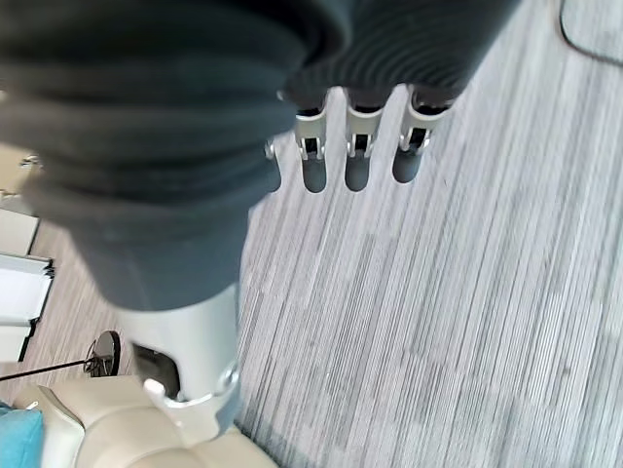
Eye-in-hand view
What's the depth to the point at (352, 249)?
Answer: Approximately 83.6cm
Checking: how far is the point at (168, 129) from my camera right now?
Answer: Approximately 4.2cm
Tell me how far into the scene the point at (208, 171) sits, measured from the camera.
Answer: Approximately 4.7cm
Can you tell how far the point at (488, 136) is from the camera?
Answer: Approximately 66.8cm
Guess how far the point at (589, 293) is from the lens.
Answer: Approximately 50.2cm
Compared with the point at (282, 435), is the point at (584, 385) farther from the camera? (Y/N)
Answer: N
